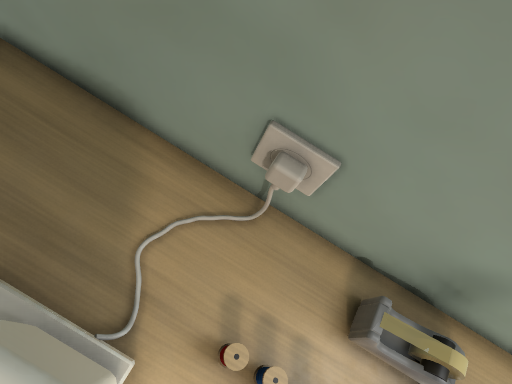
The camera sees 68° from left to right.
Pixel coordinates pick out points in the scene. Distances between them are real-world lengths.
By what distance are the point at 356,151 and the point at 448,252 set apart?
17.0cm

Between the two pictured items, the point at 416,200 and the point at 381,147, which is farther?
the point at 416,200

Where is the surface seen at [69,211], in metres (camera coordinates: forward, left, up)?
(0.469, 0.229, -0.024)

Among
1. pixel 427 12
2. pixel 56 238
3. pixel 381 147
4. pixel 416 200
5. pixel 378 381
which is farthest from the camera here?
pixel 378 381

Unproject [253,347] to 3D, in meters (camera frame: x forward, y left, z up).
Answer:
(0.464, 0.003, -0.189)

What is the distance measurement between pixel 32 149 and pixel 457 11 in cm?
48.3

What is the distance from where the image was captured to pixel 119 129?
20.65 inches

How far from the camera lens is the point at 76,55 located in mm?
474

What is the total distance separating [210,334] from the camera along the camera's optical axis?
457mm

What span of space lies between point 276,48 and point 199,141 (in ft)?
0.70

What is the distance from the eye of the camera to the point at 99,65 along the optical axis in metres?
0.47

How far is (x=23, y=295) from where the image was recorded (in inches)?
15.03

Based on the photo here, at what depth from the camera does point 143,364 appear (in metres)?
0.43

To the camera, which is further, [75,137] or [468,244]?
[75,137]

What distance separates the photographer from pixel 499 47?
0.748 feet

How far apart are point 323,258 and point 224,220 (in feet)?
0.48

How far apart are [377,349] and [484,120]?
1.028ft

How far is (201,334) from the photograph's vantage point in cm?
45.5

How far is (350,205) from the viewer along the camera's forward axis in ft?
1.46

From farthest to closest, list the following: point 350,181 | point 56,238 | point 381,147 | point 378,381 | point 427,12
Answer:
point 378,381 > point 56,238 > point 350,181 > point 381,147 > point 427,12

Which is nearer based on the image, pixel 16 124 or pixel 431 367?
pixel 431 367

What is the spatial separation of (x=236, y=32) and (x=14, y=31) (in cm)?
36.1

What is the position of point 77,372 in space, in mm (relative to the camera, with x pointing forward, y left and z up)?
(249, 116, -118)
